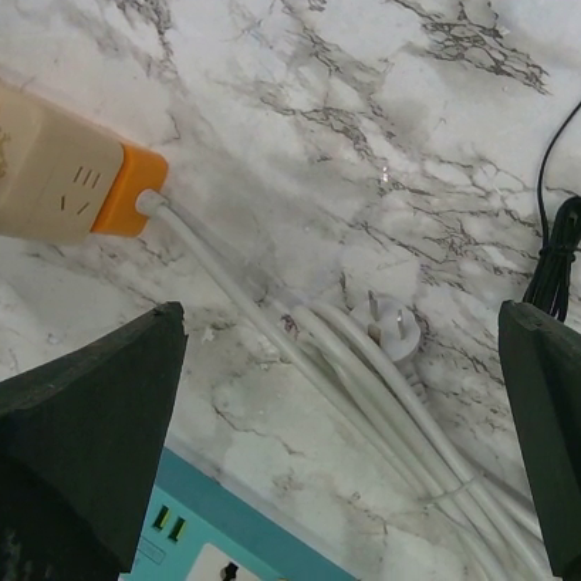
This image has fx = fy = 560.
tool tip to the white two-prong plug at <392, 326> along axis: 5 cm
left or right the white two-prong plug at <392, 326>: right
